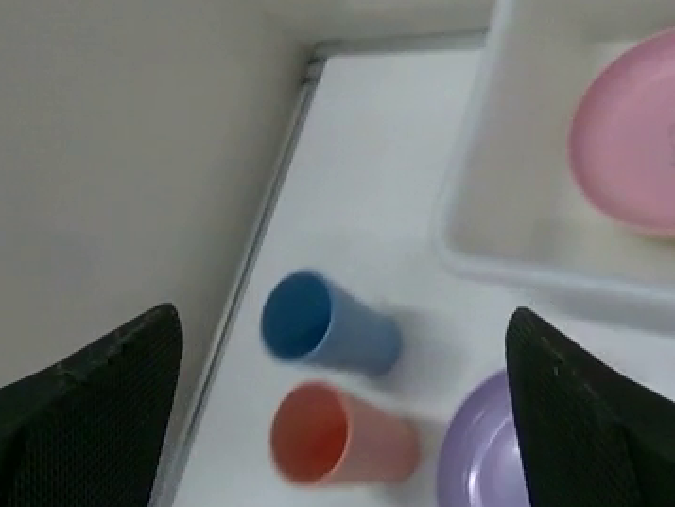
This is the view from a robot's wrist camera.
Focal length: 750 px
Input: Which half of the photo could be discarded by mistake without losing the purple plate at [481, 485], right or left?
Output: Left.
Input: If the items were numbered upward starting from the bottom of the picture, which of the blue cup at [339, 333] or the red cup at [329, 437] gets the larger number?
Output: The blue cup.
